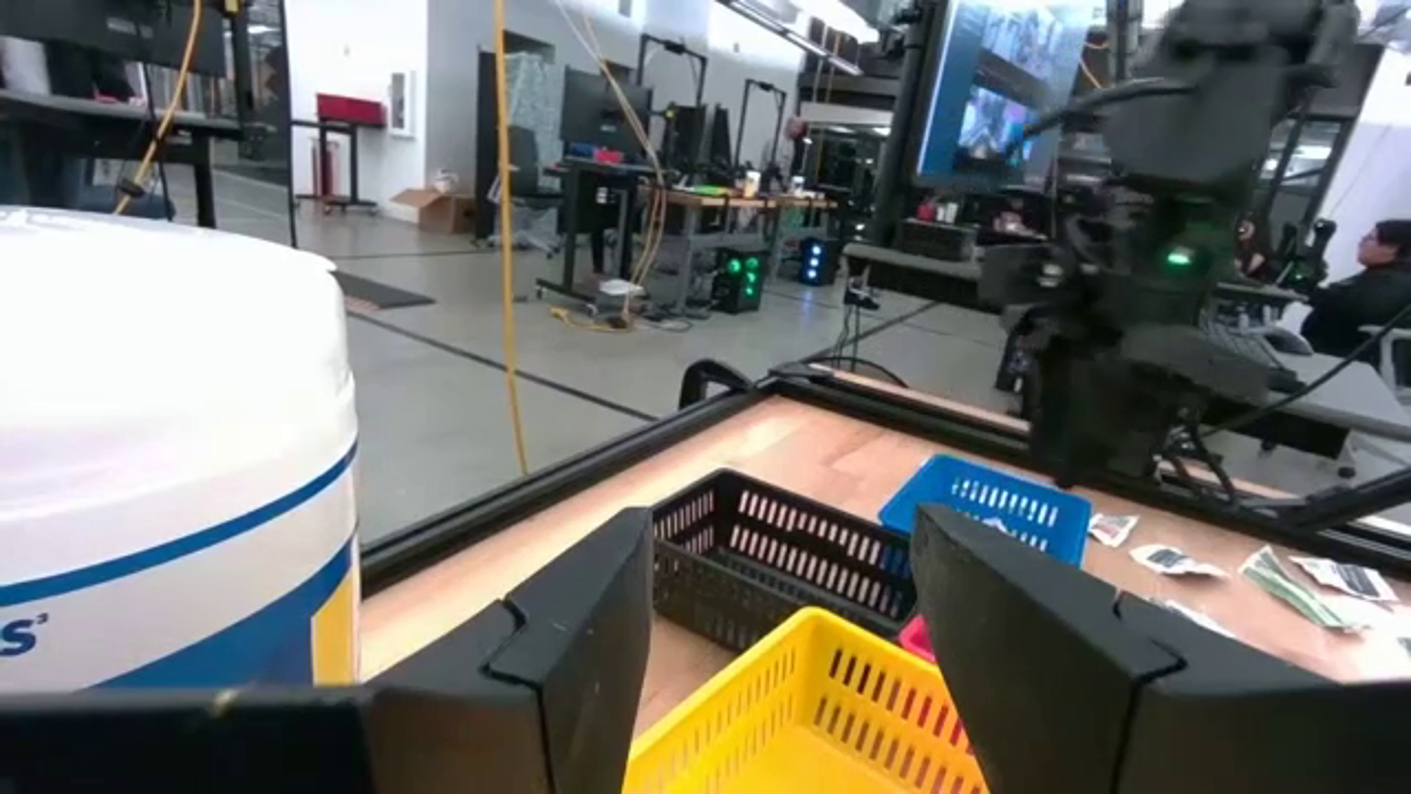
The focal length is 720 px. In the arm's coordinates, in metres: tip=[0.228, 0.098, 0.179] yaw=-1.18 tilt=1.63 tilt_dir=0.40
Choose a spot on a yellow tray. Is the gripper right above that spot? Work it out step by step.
Yellow tray: at (827, 706)
Where the gripper would land: below the image
Error right in the image ≈ 0.067 m
Error up in the image ≈ 0.168 m
Image right, in the arm's axes = (cos(yaw), sin(yaw)) = (cos(-1.18), sin(-1.18)) = (0.381, -0.925)
Image up, in the arm's axes = (-sin(yaw), cos(yaw)) = (0.925, 0.381)
Move = error right × image right + error up × image up = 0.067 × (0.381, -0.925) + 0.168 × (0.925, 0.381) = (0.181, 0.002) m
New position = tip + move = (0.228, 0.098) + (0.181, 0.002) = (0.409, 0.100) m
Distance to move = √(0.181² + 0.002²) = 0.181 m
Lined up (within 0.02 m)? 0.181 ≥ 0.02, so no
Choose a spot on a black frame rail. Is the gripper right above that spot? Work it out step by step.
Black frame rail: at (552, 477)
Where the gripper would land: below the image
Error right in the image ≈ -0.100 m
Error up in the image ≈ 0.372 m
Image right, in the arm's axes = (cos(yaw), sin(yaw)) = (cos(-1.18), sin(-1.18)) = (0.381, -0.925)
Image up, in the arm's axes = (-sin(yaw), cos(yaw)) = (0.925, 0.381)
Move = error right × image right + error up × image up = -0.100 × (0.381, -0.925) + 0.372 × (0.925, 0.381) = (0.306, 0.234) m
New position = tip + move = (0.228, 0.098) + (0.306, 0.234) = (0.534, 0.332) m
Distance to move = √(0.306² + 0.234²) = 0.385 m
Lined up (within 0.02 m)? 0.385 ≥ 0.02, so no
